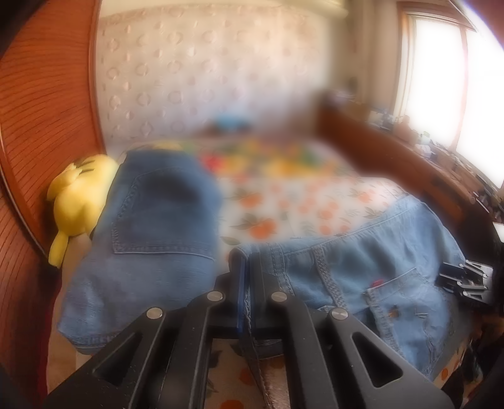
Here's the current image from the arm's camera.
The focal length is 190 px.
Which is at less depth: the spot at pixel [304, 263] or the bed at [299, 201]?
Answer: spot at pixel [304, 263]
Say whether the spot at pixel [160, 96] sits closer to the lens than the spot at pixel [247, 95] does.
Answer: yes
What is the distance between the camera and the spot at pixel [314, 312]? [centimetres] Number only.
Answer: 6.9
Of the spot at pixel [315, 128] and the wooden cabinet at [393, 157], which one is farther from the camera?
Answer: spot at pixel [315, 128]
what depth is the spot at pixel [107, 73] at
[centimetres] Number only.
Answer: 104.2
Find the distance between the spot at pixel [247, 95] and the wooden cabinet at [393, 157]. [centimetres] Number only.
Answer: 141.8
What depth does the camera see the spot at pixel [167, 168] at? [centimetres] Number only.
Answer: 23.8
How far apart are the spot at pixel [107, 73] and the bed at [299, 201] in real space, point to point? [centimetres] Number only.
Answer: 193.8
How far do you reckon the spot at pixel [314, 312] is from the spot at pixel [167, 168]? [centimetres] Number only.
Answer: 23.6
